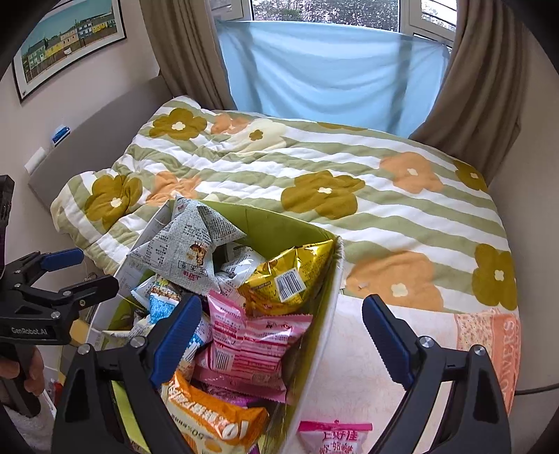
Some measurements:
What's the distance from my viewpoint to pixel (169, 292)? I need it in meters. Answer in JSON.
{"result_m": 0.200}
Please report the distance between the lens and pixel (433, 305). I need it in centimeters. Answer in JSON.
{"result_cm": 43.4}
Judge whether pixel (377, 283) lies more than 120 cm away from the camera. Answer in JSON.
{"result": false}
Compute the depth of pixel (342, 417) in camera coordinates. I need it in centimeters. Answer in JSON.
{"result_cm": 20.5}
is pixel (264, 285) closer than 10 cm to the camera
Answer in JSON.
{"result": false}
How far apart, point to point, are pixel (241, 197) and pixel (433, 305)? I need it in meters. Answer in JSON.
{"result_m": 0.668}
